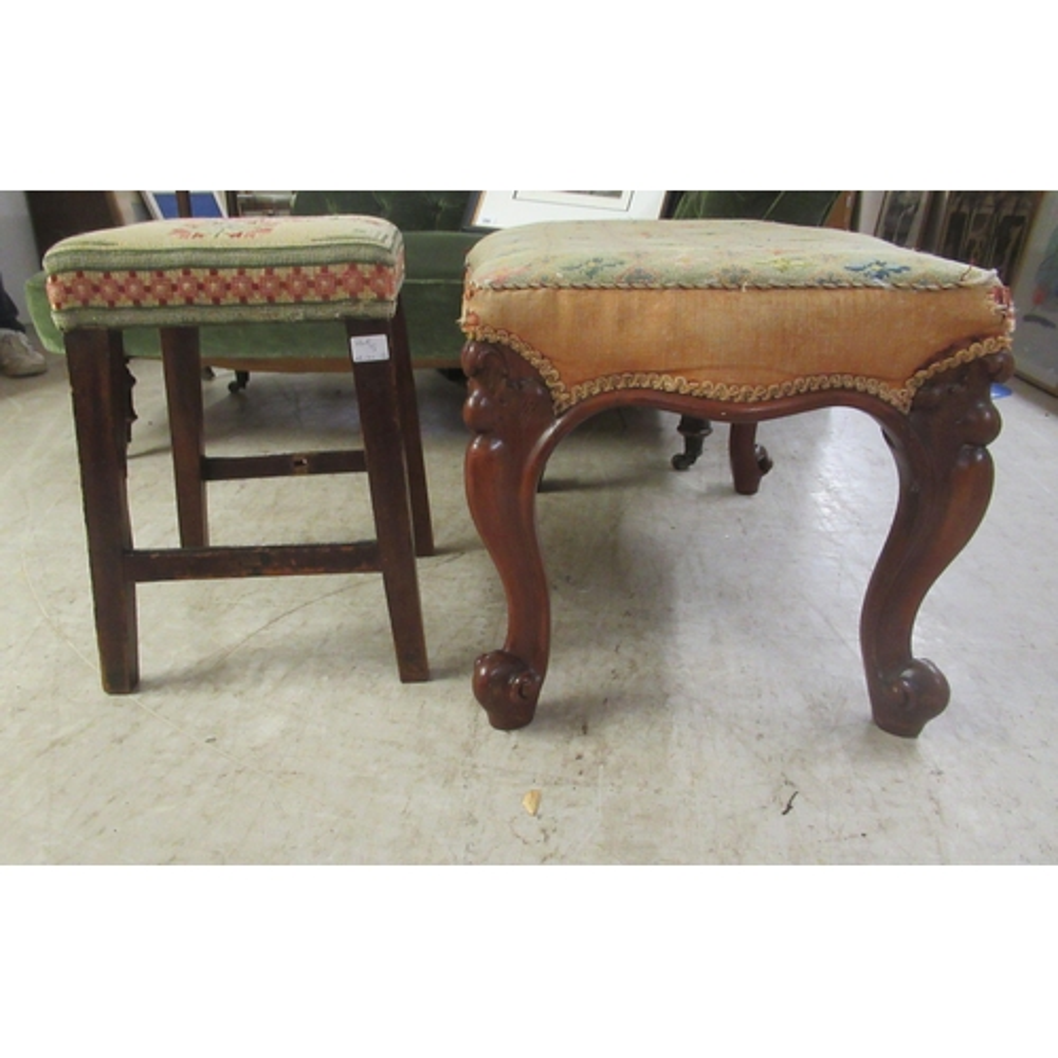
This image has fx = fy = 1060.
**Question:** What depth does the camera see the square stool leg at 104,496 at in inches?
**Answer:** ~40.1 inches

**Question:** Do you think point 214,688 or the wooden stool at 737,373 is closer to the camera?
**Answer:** the wooden stool at 737,373

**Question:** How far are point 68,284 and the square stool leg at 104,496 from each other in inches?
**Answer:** ~7.9 inches

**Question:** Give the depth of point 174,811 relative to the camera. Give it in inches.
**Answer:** ~37.5 inches

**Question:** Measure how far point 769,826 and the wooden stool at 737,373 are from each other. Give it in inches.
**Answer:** ~15.6 inches

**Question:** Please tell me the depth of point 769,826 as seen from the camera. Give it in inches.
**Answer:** ~36.8 inches

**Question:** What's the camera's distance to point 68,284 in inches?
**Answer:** ~36.9 inches

